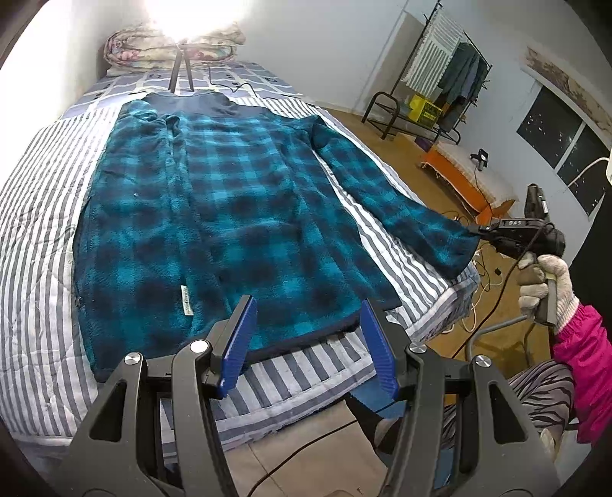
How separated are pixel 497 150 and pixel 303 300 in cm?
342.3

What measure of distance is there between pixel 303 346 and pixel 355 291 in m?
0.088

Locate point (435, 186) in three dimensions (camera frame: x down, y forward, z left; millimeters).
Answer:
(-433, 1586, -998)

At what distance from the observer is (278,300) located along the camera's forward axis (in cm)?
24.1

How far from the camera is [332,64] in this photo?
164.4cm

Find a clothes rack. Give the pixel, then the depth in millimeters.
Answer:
(448, 77), 1596 millimeters

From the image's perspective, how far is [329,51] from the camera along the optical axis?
151.6 cm

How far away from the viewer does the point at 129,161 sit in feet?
0.858

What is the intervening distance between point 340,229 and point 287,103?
59.4 cm

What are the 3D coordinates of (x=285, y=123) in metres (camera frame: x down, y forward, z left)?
(-0.289, 0.519, 0.052)

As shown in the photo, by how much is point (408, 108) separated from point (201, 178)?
2.310 m

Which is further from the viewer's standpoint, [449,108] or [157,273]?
[449,108]

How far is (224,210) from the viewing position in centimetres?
29.4

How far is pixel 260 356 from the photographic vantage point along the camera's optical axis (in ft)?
0.650

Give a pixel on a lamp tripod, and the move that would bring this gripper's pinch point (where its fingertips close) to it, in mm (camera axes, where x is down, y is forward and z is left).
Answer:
(174, 76), offset (-566, 394, 423)

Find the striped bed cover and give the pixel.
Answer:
[38, 249]

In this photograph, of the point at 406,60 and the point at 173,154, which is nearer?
the point at 173,154

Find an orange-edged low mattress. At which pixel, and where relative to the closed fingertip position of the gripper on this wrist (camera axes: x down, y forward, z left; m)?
(459, 172), offset (-0.541, 1.261, -1.110)

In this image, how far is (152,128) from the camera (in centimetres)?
30.7

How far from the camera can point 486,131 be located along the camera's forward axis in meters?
2.196

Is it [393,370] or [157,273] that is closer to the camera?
[393,370]
